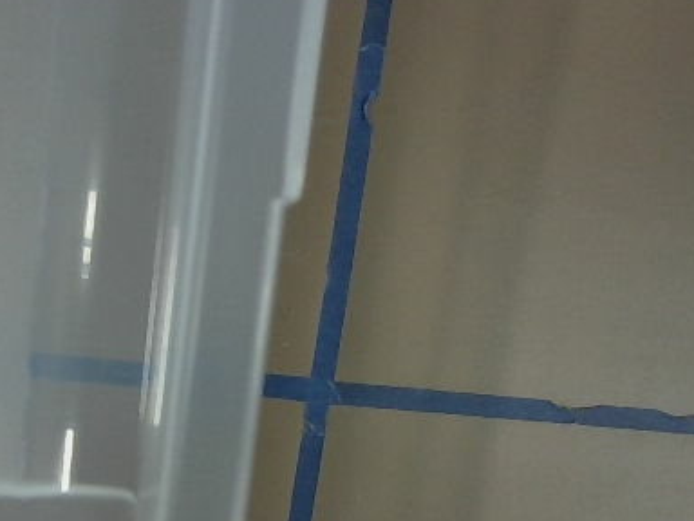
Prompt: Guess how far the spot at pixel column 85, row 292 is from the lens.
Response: Approximately 0.311 m

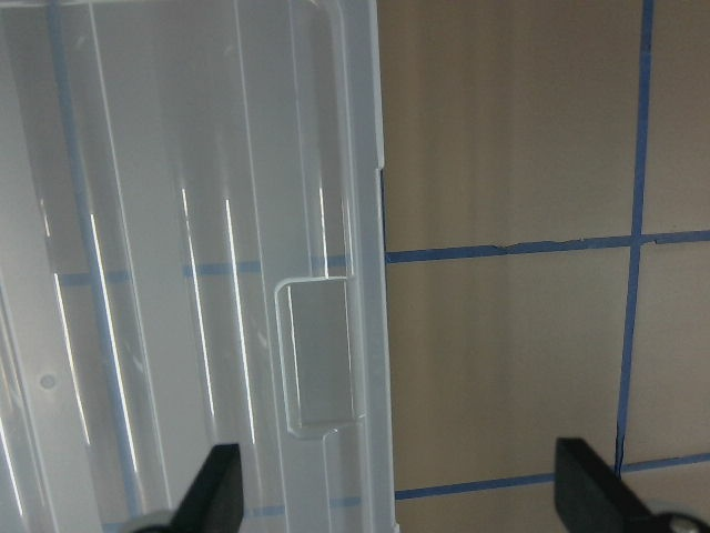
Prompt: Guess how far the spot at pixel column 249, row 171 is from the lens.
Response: Approximately 0.420 m

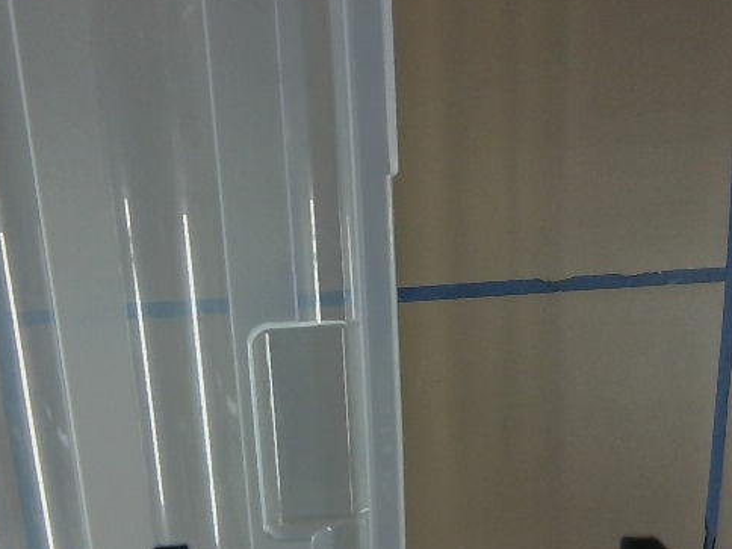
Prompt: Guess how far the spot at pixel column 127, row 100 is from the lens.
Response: Approximately 0.409 m

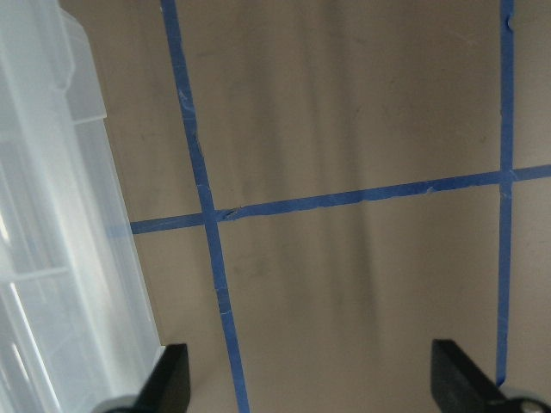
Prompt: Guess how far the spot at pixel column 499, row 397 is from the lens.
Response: Approximately 0.110 m

